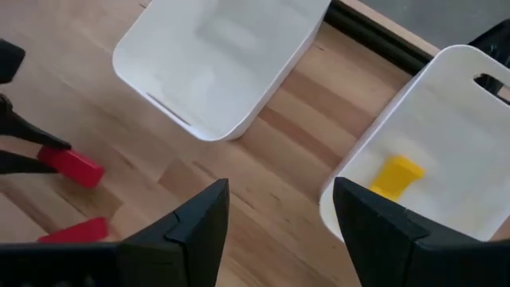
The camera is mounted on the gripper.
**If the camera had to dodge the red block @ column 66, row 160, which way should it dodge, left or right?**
Right.

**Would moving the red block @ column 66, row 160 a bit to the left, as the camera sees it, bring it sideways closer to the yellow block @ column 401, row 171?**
No.

